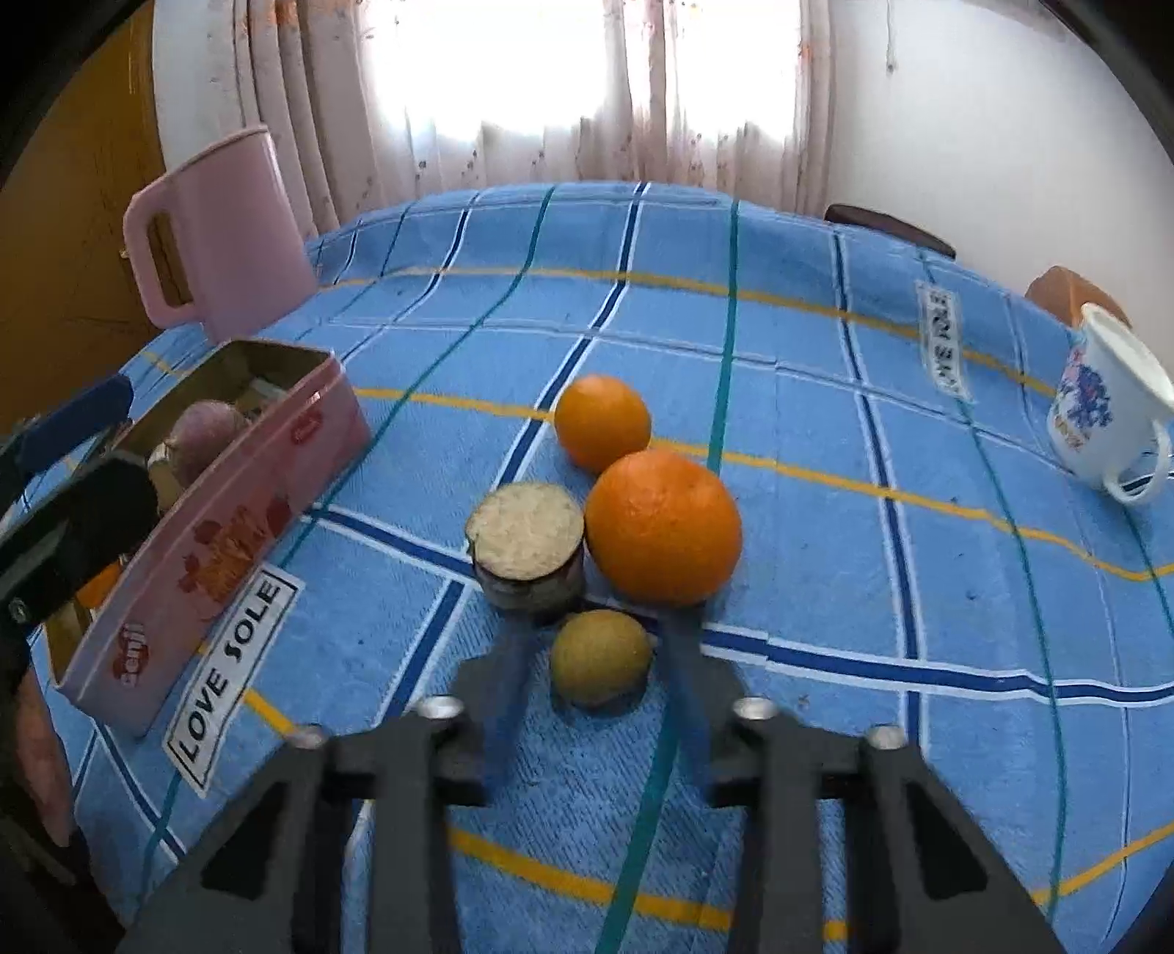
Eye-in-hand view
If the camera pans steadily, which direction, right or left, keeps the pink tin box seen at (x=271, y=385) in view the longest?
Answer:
left
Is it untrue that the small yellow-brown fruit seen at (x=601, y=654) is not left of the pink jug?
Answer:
no
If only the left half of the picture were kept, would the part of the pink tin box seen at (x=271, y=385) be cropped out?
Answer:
no
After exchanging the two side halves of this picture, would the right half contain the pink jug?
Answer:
yes
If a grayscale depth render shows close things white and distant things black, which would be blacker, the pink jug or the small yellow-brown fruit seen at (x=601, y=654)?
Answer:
the pink jug
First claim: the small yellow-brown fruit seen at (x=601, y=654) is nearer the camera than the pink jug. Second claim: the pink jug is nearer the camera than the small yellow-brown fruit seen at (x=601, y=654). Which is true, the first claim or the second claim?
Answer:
the first claim
